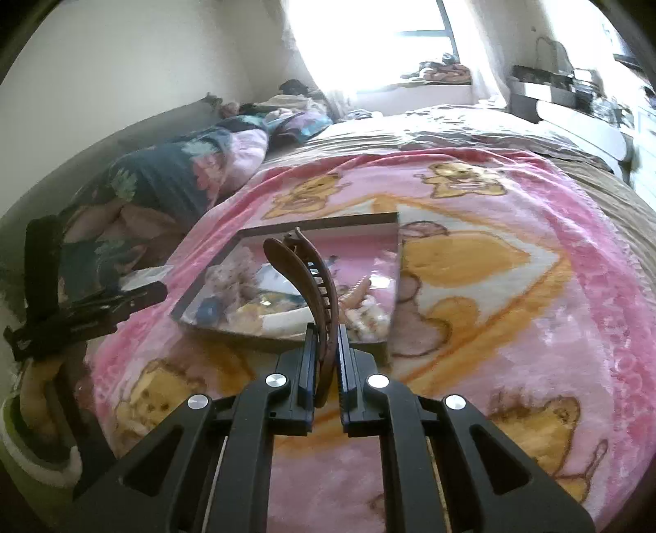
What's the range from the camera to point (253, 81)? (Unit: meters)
2.299 meters
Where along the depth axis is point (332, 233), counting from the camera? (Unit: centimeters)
41.2 centimeters
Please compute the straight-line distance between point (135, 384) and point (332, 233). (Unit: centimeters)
40.2 centimeters
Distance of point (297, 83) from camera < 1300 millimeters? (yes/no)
no
